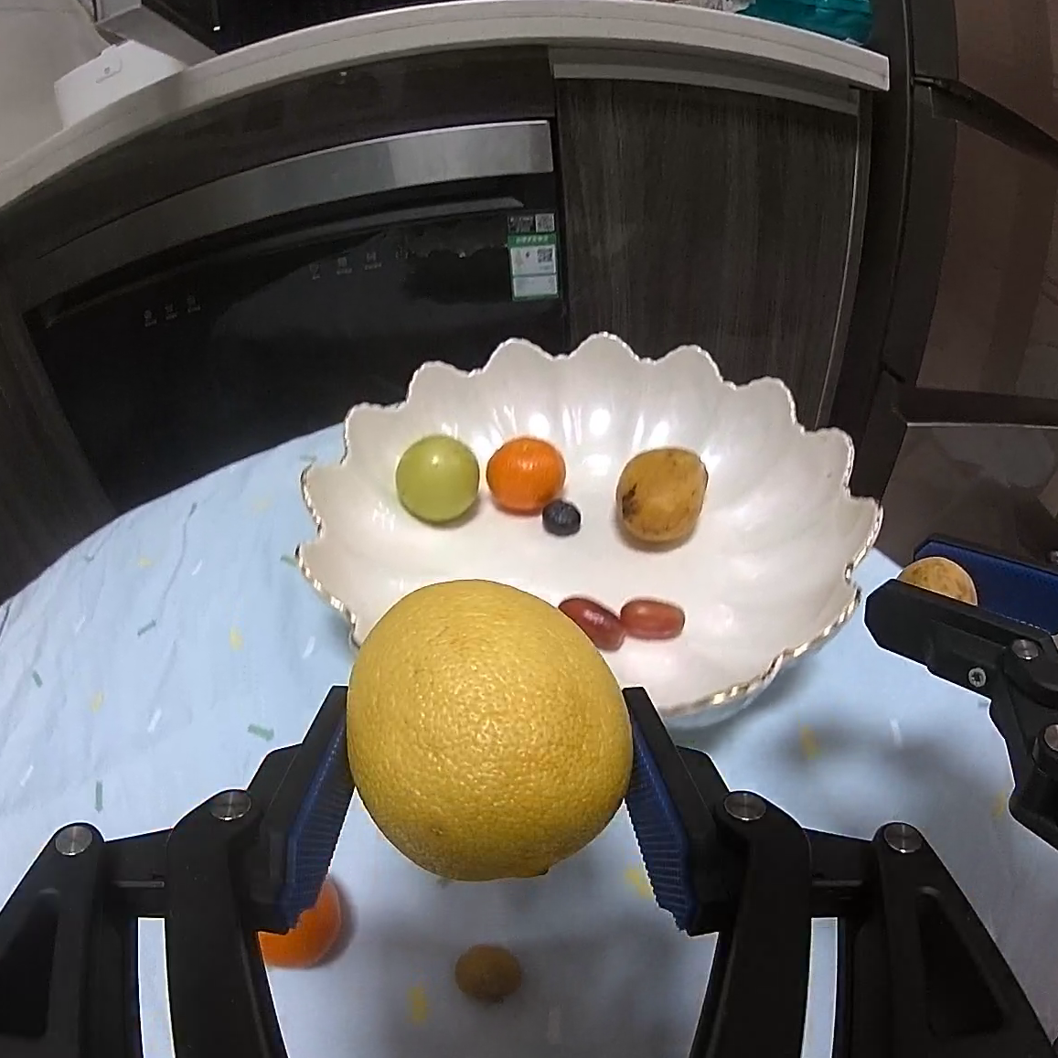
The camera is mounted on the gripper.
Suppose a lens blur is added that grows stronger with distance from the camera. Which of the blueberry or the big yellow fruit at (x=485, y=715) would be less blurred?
The big yellow fruit

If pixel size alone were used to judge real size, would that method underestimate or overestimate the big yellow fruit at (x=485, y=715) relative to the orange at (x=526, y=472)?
Overestimate

